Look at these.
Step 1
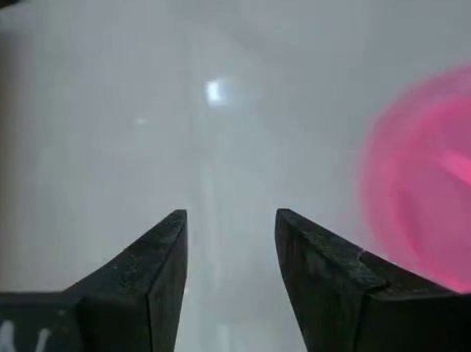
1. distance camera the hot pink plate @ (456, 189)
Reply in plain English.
0.187 m, roughly.
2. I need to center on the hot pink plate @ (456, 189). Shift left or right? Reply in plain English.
I'm going with right.
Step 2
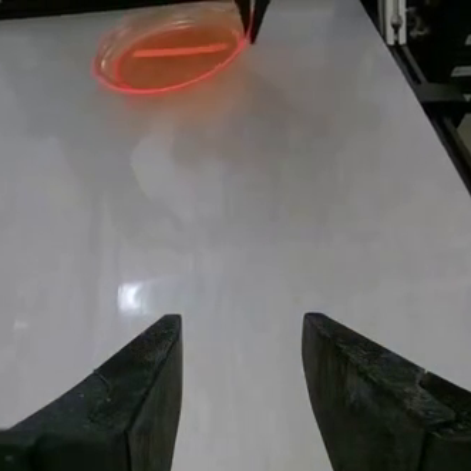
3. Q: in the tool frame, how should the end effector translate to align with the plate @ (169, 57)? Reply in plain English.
Roughly 0.042 m to the left and 0.088 m up.
